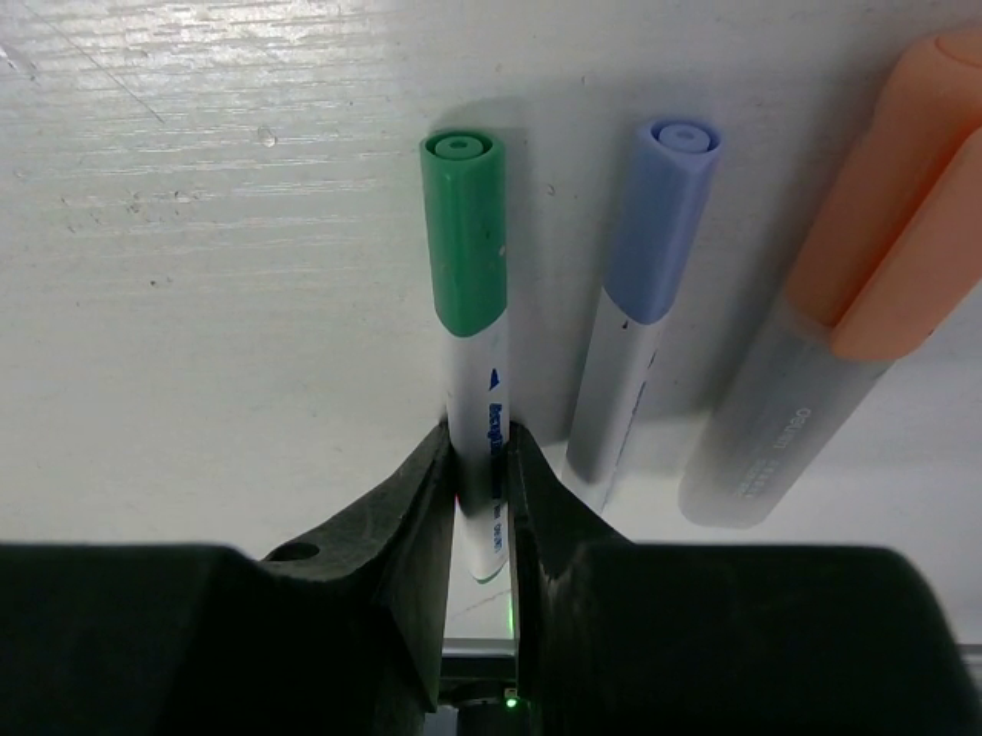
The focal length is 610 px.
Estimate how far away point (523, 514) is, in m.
0.091
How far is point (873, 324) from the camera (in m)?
0.090
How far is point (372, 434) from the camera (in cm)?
14.8
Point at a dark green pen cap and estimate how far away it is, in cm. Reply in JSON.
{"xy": [462, 160], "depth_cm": 8.1}
